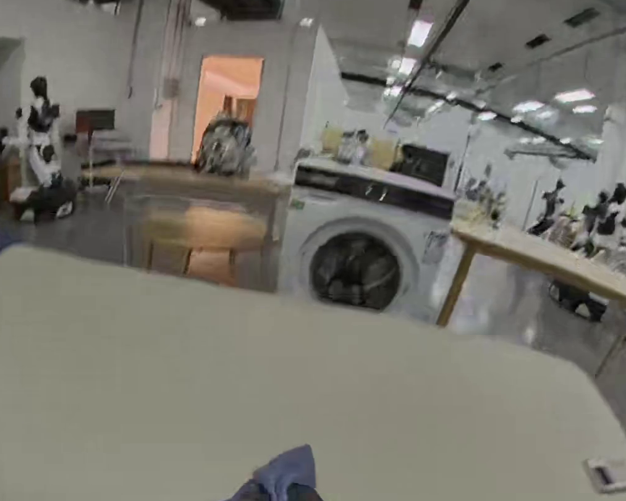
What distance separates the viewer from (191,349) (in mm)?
560

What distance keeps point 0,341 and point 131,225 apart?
136.2 centimetres

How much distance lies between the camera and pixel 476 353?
72.7 cm

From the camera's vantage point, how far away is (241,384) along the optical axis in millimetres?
498

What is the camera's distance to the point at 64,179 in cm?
318.7

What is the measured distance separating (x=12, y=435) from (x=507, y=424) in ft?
2.529

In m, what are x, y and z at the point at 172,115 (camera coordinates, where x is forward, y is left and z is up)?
(5.774, 2.405, 2.533)

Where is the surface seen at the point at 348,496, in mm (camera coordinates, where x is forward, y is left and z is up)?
(338, -49, -281)

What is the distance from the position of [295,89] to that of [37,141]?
408.8 centimetres

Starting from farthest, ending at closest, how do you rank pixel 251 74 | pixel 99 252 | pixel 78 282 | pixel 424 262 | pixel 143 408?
pixel 251 74 > pixel 99 252 > pixel 424 262 > pixel 78 282 > pixel 143 408

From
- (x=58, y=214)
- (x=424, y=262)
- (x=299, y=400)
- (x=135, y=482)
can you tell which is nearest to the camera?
(x=135, y=482)

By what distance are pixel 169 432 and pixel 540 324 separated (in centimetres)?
350.7

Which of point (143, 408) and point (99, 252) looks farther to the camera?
point (99, 252)

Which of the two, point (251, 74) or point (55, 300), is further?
point (251, 74)

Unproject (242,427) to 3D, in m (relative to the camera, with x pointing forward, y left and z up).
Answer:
(0.416, 0.092, -0.232)

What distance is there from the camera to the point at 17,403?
34.2 cm

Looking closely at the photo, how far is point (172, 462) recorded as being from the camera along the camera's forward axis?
1.096 ft

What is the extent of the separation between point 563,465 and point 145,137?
248.65 inches

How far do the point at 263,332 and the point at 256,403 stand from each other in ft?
0.670

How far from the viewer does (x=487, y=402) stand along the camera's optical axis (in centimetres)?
55.8

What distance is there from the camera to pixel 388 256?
51.31 inches

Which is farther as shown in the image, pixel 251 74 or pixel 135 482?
pixel 251 74

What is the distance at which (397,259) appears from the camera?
4.250 feet
